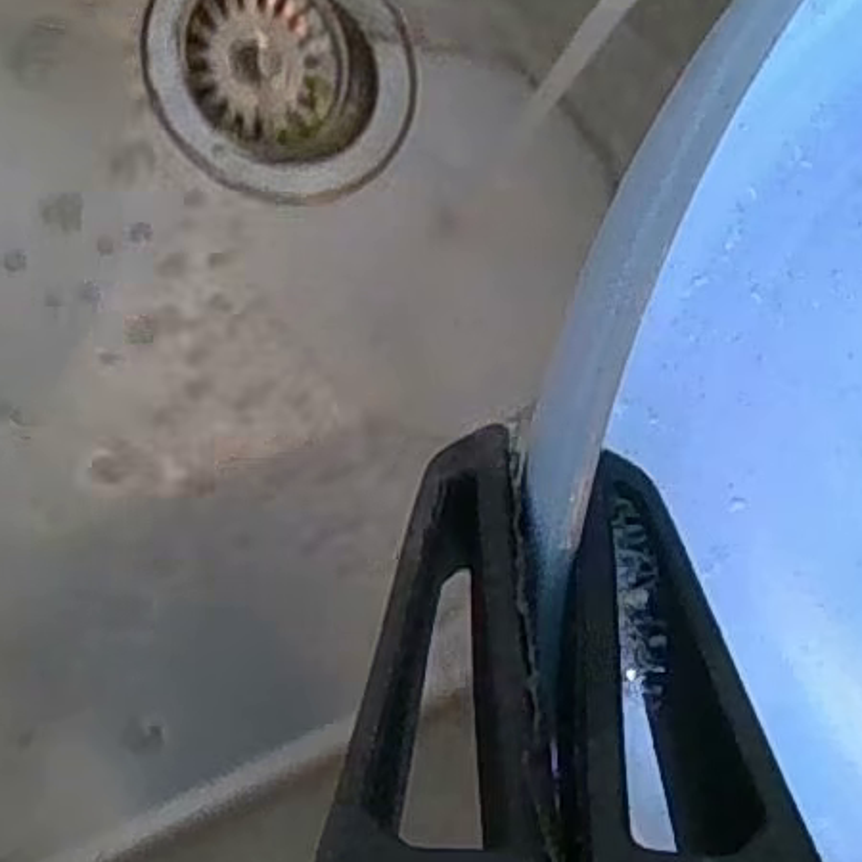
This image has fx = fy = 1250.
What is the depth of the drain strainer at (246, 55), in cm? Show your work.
True size ≈ 11.7 cm
Opposite edges: (148, 8), (404, 130)
Size in the image = √((404 − 148)² + (130 − 8)²) = 284 px
Depth = focal length × true size / size in the image = 1250 × 11.7 / 284 = 51.5 cm
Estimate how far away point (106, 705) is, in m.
0.474
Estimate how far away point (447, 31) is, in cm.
55.8
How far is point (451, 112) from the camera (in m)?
0.554
